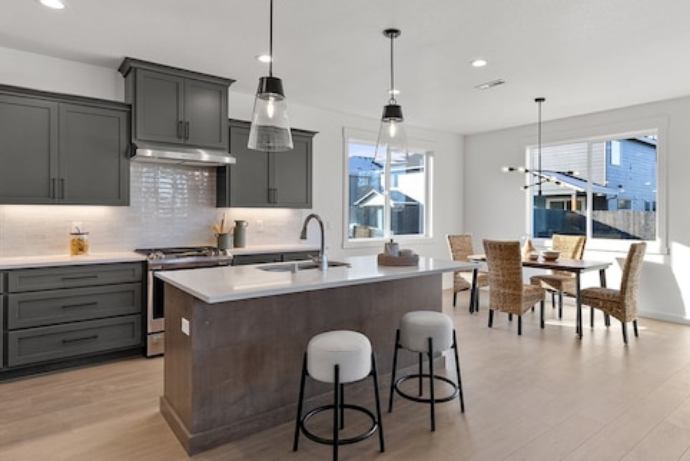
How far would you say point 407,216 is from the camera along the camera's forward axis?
22.9 ft

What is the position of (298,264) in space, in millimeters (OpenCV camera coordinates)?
(-331, 237, 3243)

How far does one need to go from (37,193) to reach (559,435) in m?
4.18

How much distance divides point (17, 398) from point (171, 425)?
1.28 metres

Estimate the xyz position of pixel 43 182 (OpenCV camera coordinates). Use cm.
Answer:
(-246, -40, 375)

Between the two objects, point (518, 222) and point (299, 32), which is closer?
point (299, 32)

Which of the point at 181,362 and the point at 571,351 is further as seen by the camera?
the point at 571,351

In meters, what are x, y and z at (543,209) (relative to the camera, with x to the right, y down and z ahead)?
(3.01, -0.32, 6.55)

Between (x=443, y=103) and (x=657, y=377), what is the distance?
353 centimetres

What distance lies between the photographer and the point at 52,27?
3.31 meters

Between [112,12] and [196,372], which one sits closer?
[196,372]

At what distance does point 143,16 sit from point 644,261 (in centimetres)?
590

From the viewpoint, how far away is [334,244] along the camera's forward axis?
19.3 feet

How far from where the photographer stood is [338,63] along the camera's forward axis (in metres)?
3.95

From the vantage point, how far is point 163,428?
2754 millimetres

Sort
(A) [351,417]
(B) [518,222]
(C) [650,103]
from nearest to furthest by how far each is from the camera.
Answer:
(A) [351,417], (C) [650,103], (B) [518,222]

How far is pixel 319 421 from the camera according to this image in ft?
9.24

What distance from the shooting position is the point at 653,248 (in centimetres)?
524

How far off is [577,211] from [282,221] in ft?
13.4

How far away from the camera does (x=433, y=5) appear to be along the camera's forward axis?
276 centimetres

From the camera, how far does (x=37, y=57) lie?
12.8 feet

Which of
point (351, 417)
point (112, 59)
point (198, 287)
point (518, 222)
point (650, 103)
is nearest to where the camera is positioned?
point (198, 287)

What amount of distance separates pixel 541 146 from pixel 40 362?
6.39 metres
